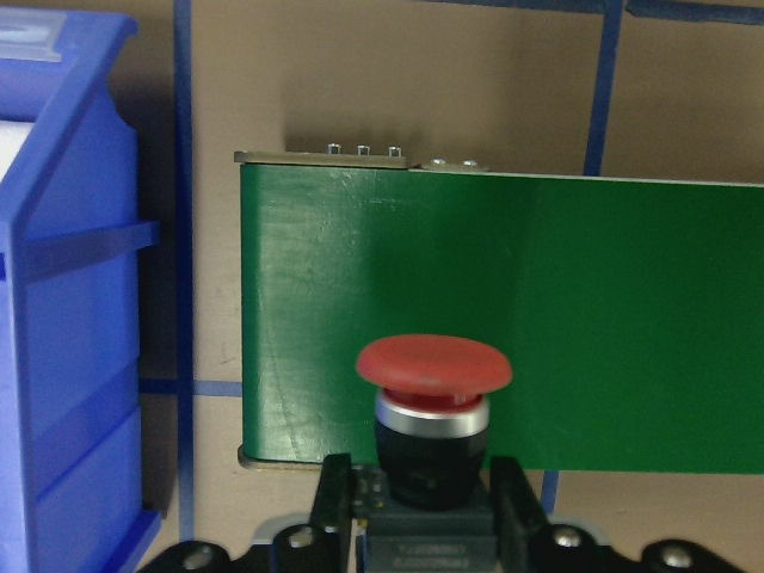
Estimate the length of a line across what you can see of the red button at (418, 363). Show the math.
Real span ≈ 4.0 cm
Edge pixels: (359, 353), (511, 379)
Apparent span = √((511 - 359)² + (379 - 353)²) = 154 px
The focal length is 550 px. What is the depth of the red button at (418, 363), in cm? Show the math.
Depth = focal length · real span / apparent span = 550 · 4.0 / 154 = 14.3 cm
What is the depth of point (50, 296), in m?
0.235
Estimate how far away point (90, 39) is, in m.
0.252
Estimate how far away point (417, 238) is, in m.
0.267
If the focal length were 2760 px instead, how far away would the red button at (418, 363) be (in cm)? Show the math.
Depth = focal length · real span / apparent span = 2760 · 4.0 / 154 = 71.7 cm
